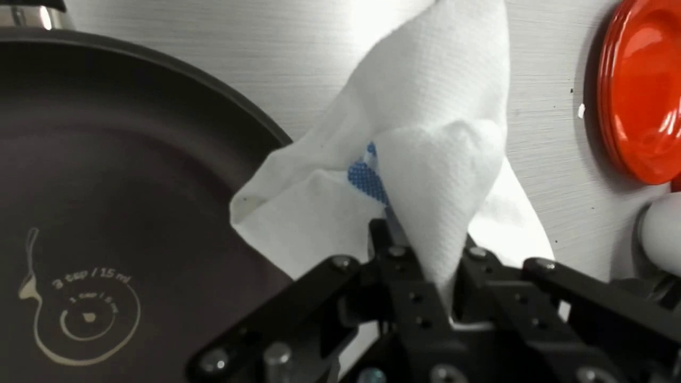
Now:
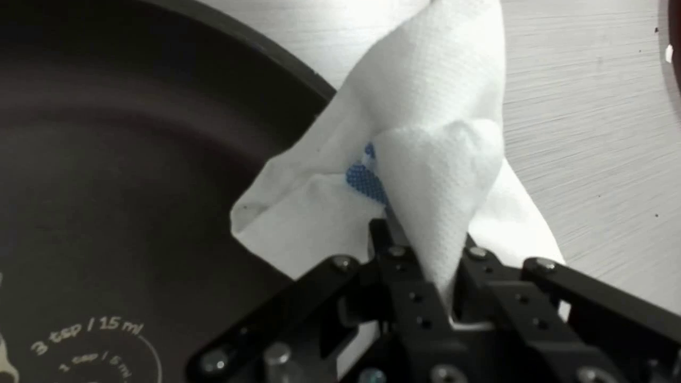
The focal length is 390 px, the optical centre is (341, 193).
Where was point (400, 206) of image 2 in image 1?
moved
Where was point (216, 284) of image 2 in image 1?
[187, 254]
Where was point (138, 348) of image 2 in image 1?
[125, 293]
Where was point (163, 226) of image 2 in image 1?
[152, 208]
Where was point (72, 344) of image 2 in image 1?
[79, 284]
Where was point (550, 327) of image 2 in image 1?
on the gripper
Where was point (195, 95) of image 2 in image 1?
[185, 120]
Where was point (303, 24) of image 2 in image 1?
[273, 70]
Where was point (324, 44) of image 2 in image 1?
[287, 86]
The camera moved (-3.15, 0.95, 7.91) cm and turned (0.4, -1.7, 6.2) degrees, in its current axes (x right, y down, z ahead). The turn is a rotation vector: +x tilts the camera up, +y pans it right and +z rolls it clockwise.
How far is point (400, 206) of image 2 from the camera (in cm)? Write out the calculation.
In image 1: it moved, so can't triangulate
Depth by eye ≈ 13.7 cm
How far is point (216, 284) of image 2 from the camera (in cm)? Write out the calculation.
In image 1: (187, 254)
Lens distortion: small
With the camera's turn undone = (187, 254) rotated by (-0.4, 1.7, -6.2) degrees = (208, 272)
Shift in y = 272 − 284 = -12 px
Pixels from centre = 272 − 193 = 79 px
Depth = (focal length × move down − pixels from centre × move ahead) / shift = (390 × 0.95 − 79 × 7.91) / (-12) = (370.5 − 624.89) / (-12) = -254.39 / (-12) = 21.2 cm
